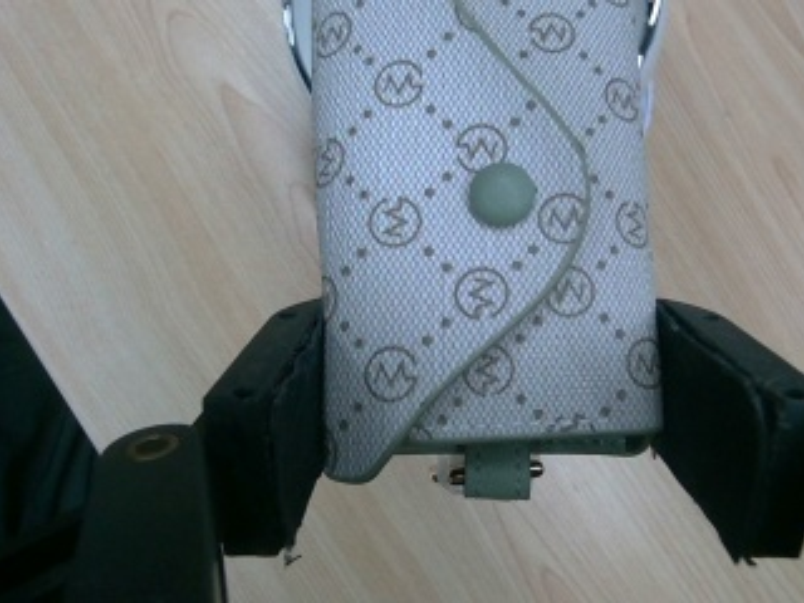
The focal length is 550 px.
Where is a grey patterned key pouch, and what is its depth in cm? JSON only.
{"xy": [481, 96], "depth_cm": 8.5}
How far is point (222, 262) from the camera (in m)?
0.25
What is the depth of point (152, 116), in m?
0.25
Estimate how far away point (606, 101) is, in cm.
8.8
